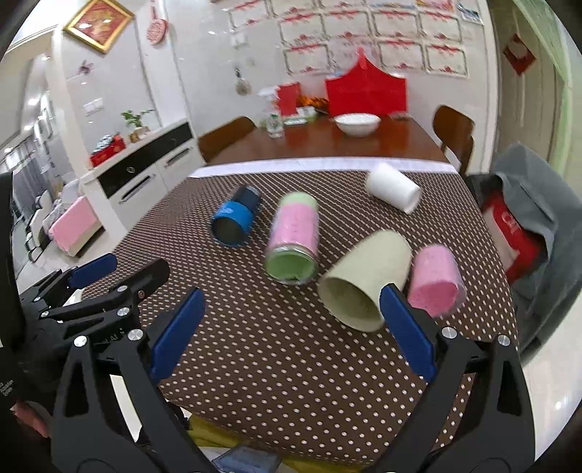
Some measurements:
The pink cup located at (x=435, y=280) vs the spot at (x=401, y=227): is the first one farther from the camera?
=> no
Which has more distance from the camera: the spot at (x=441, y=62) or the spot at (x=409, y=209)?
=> the spot at (x=441, y=62)
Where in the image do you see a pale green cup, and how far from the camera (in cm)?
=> (x=364, y=278), 19.2 cm
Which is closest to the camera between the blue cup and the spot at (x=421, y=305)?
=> the spot at (x=421, y=305)
